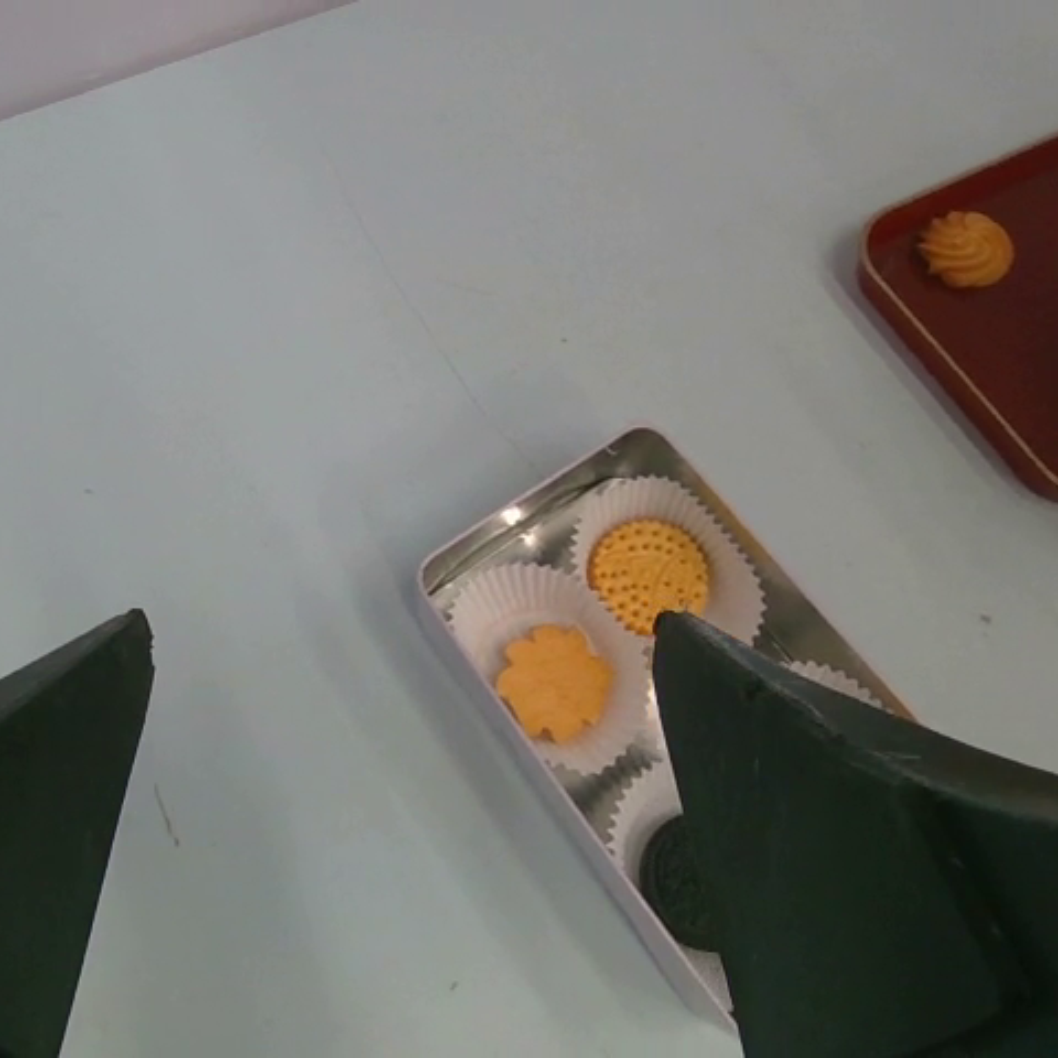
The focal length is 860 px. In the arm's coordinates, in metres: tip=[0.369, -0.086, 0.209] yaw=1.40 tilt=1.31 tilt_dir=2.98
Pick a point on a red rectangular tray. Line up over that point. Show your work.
Red rectangular tray: pixel (1001, 347)
Where the gripper would land: (429, 795)
Offset right in the image ≈ 0.267 m
Offset up in the image ≈ 0.193 m
Image right, in the arm's axes = (cos(yaw), sin(yaw)) = (cos(1.40), sin(1.40)) = (0.170, 0.985)
Image up, in the arm's axes = (-sin(yaw), cos(yaw)) = (-0.985, 0.170)
Move = offset right * image right + offset up * image up = 0.267 * (0.170, 0.985) + 0.193 * (-0.985, 0.170) = (-0.145, 0.296) m
New position = tip + move = (0.369, -0.086) + (-0.145, 0.296) = (0.224, 0.210) m
Distance to move = sqrt((-0.145)^2 + 0.296^2) = 0.330 m
Lined up to begin with (within 0.02 m)? 0.330 >= 0.02, so no
